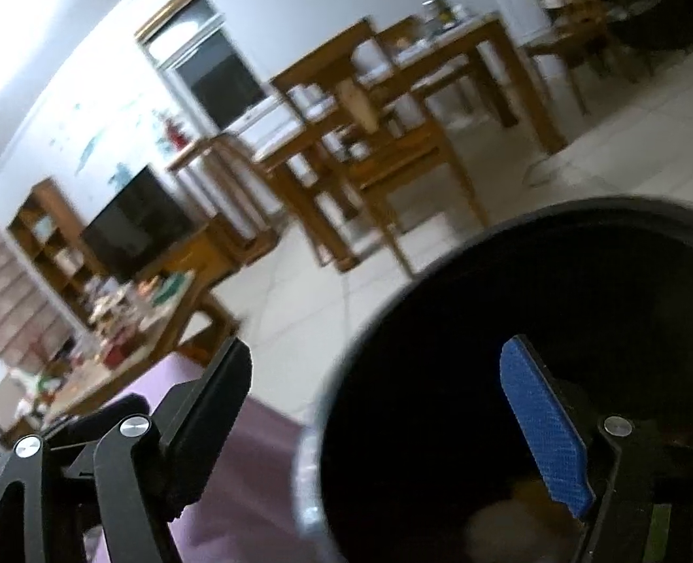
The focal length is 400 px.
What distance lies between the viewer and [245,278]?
3.298 metres

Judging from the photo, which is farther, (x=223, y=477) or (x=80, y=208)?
(x=80, y=208)

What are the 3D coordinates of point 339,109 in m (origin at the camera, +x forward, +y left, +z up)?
(1.431, 0.031, 0.644)

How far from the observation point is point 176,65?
320.4 centimetres

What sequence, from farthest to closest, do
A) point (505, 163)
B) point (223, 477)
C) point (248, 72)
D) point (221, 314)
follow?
point (248, 72), point (221, 314), point (505, 163), point (223, 477)

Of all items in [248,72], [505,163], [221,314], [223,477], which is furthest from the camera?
[248,72]

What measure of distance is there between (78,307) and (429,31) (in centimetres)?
461.5

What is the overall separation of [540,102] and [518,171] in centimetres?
39.0

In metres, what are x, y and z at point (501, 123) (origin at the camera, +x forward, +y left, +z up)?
(2.507, -1.070, 1.079)

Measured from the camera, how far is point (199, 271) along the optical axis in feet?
11.644

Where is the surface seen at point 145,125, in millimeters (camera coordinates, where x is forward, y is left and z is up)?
(3414, 1999, 1476)

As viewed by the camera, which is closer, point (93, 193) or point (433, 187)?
point (433, 187)

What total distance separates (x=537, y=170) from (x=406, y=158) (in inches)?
31.70

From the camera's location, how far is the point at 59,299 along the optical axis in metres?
3.957

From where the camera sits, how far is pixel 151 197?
3.372 meters

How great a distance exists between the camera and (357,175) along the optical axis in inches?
62.93

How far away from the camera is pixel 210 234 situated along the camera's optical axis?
136.42 inches

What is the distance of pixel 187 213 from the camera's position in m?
3.522

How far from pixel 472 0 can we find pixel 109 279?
179.00 inches

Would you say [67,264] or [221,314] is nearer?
[221,314]

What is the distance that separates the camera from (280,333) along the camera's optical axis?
2.165m

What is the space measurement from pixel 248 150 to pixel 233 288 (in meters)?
1.310

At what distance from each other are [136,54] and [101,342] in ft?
8.838
